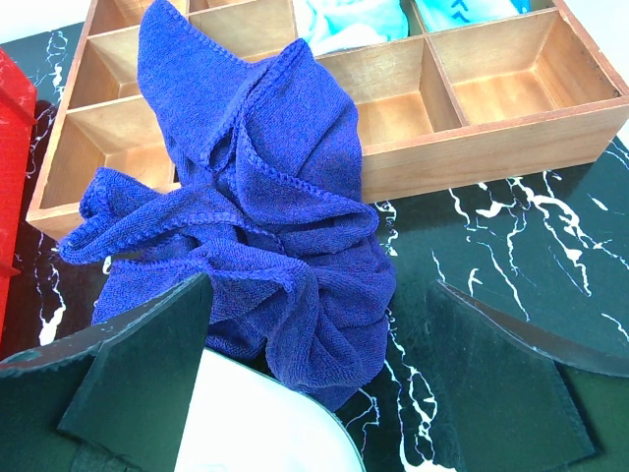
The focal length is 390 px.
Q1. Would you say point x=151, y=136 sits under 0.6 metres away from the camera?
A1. Yep.

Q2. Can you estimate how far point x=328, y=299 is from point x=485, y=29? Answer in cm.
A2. 20.6 centimetres.

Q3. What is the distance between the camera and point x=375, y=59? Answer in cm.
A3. 25.4 centimetres.

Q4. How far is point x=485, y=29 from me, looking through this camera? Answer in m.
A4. 0.246 metres.

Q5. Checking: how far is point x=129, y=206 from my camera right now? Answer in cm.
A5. 19.9 centimetres.

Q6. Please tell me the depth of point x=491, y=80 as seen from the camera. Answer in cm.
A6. 27.7 centimetres.

